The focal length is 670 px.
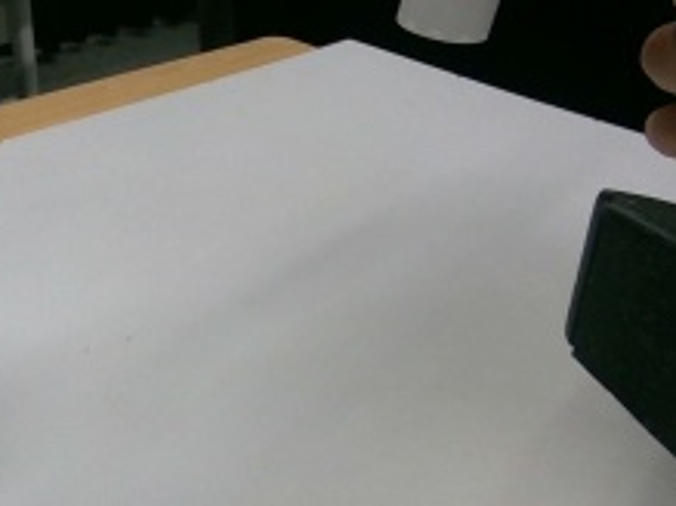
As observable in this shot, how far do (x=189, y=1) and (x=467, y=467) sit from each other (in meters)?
2.904

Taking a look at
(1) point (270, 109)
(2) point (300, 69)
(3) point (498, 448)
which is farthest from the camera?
(2) point (300, 69)

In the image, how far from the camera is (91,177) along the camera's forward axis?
0.411 metres

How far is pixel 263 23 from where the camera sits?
151.2 centimetres

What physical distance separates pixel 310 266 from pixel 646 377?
0.282 m

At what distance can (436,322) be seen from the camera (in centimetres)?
34.3

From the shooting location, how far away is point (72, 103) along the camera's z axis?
21.05 inches

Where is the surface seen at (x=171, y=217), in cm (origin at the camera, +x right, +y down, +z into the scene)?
(-9.9, -2.1, 38.6)

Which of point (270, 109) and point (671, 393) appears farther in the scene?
point (270, 109)

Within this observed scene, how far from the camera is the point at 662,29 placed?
24.6cm

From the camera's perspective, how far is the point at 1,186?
1.263 feet

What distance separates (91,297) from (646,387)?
277mm

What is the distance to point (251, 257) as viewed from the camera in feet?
1.197

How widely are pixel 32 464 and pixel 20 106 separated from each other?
0.383m

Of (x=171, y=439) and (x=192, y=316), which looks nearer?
(x=171, y=439)

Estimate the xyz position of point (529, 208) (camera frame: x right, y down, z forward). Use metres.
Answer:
(0.118, -0.029, 0.453)

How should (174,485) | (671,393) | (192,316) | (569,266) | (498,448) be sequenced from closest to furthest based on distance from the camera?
1. (671,393)
2. (174,485)
3. (498,448)
4. (192,316)
5. (569,266)

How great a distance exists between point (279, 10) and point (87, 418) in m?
1.333

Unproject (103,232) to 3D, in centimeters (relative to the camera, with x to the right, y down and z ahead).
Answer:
(-13.3, -1.1, 36.4)

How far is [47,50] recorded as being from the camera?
2.343m

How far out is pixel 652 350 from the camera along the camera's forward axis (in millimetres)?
87

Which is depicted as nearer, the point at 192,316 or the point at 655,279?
the point at 655,279

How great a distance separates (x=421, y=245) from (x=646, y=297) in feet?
1.028
